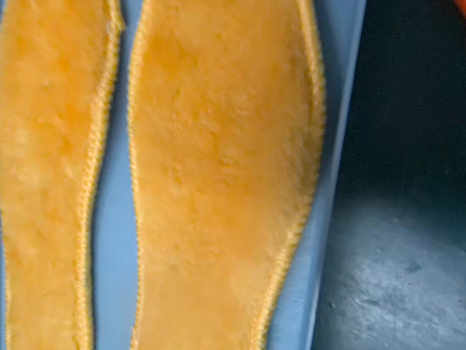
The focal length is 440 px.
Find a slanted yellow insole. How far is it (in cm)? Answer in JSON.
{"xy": [224, 80], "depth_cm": 15.8}
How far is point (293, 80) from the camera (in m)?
0.147
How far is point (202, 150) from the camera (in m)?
0.165
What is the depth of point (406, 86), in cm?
14.2
